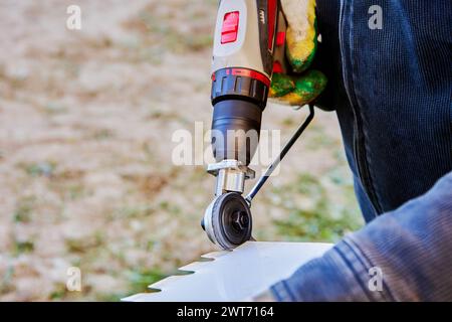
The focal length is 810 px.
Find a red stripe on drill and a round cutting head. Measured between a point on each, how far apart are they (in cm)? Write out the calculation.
Red stripe on drill: pixel (250, 74), depth ≈ 82.6 cm
Round cutting head: pixel (228, 220), depth ≈ 76.4 cm
Offset in the image plane ≈ 14.5 cm
Depth offset = 82.6 − 76.4 = 6.2 cm
Total distance = √(offset in the image plane² + depth offset²) = √(14.5² + 6.2²) = 15.8 cm
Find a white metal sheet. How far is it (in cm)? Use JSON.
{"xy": [235, 272], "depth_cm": 68.4}
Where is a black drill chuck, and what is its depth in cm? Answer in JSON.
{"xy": [237, 113], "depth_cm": 81.7}
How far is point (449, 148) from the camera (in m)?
0.784
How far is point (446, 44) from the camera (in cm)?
77.0
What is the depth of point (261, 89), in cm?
83.3
